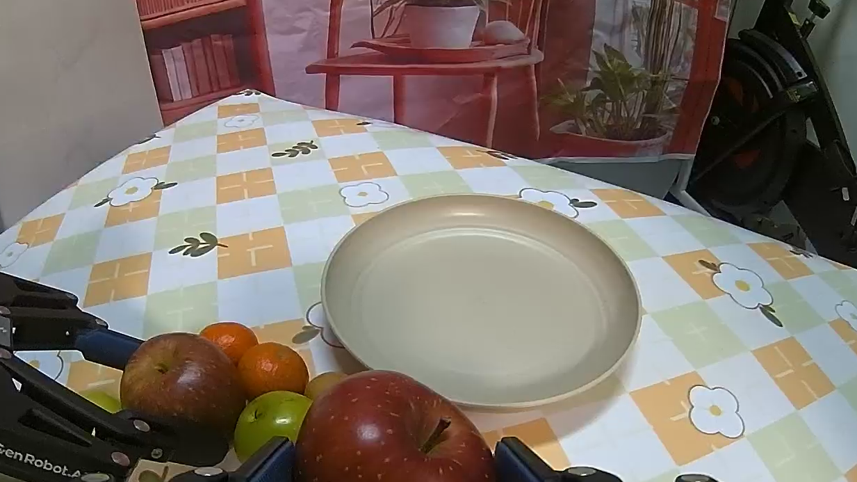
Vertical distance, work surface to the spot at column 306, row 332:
0.0 inches
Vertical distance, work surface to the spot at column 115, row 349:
1.9 inches
